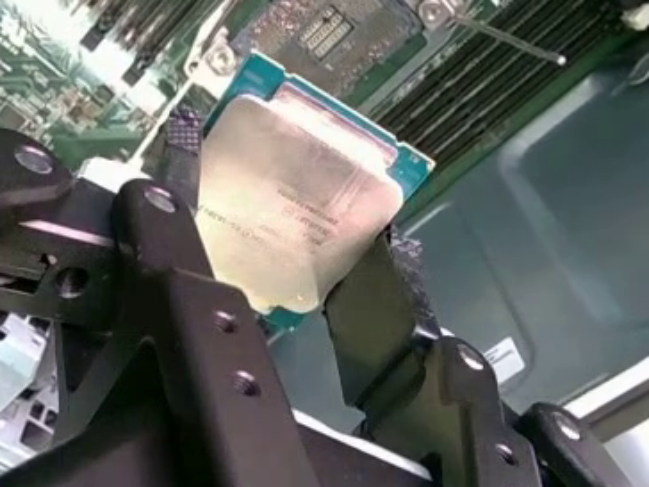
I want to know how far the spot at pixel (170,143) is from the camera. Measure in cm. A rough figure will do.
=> 13 cm
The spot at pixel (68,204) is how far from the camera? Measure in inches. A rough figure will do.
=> 4 in
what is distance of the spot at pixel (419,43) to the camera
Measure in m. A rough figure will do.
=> 0.29 m
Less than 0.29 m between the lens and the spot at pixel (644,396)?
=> yes
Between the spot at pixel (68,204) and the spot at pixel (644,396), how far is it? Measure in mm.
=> 162 mm
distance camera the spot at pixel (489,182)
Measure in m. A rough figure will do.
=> 0.31 m
